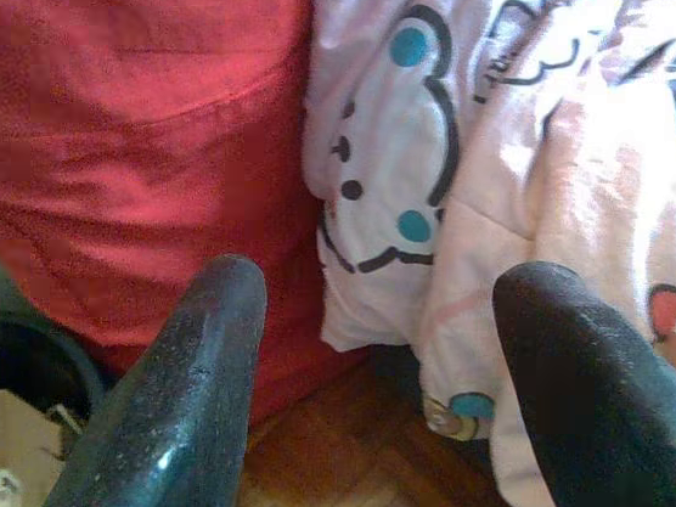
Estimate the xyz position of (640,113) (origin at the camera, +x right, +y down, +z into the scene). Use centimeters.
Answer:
(18.9, -8.8, 30.3)

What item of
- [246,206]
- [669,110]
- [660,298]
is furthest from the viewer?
[246,206]

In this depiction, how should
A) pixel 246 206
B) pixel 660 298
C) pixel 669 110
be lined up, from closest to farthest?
pixel 660 298, pixel 669 110, pixel 246 206

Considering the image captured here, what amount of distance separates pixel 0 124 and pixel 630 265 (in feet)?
1.183

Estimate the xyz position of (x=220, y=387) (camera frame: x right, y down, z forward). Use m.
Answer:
(-0.016, 0.018, 0.068)

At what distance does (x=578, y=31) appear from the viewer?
1.070ft

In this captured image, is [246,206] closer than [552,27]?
No

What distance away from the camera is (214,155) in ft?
1.238

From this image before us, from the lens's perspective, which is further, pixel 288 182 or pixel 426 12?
pixel 288 182

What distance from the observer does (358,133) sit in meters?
0.385

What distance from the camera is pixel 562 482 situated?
76mm

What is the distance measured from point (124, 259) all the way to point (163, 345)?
0.356 m

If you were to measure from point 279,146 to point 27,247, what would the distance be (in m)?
0.207

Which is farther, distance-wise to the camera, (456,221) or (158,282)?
(158,282)

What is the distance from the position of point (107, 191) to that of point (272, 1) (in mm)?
171

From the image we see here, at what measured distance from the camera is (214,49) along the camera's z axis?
314 millimetres

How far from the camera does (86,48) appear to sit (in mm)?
259

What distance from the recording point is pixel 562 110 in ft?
1.029

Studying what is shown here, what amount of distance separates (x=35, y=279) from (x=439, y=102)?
0.342 metres

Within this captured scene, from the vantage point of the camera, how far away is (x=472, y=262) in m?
0.334

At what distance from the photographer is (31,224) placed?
1.122 feet

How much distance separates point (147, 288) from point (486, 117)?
1.004 feet

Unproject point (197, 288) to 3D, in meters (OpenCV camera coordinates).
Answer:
(-0.024, 0.006, 0.085)
